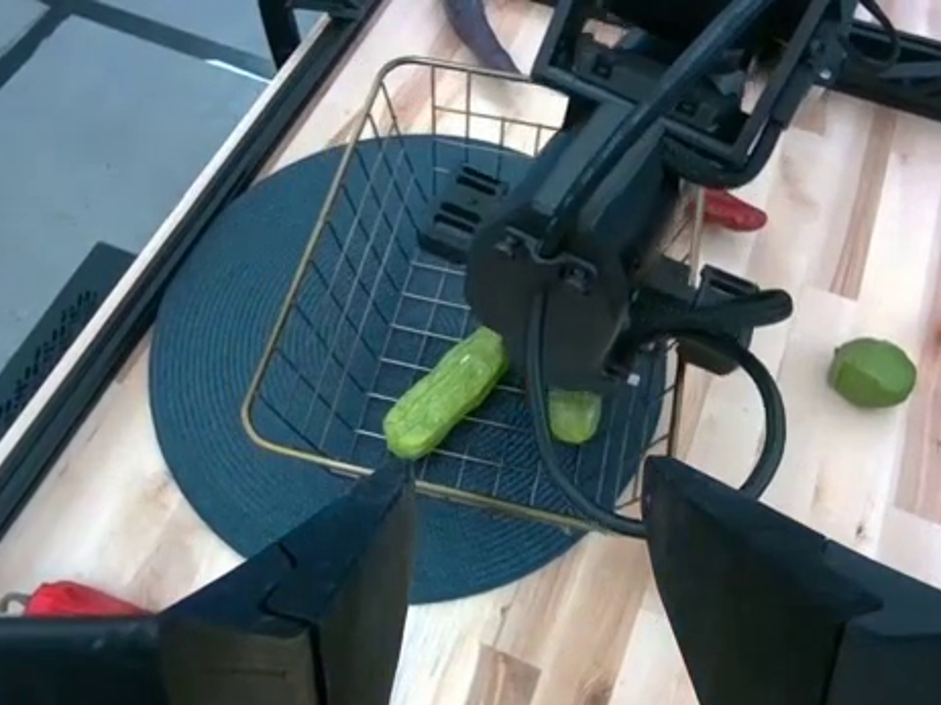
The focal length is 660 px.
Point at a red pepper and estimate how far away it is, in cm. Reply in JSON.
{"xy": [60, 600], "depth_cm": 39.1}
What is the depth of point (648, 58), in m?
0.229
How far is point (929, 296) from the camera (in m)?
0.515
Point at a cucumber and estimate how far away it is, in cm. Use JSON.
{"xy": [453, 388], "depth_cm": 44.0}
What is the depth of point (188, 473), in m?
0.452
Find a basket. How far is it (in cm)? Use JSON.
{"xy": [375, 316], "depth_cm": 50.4}
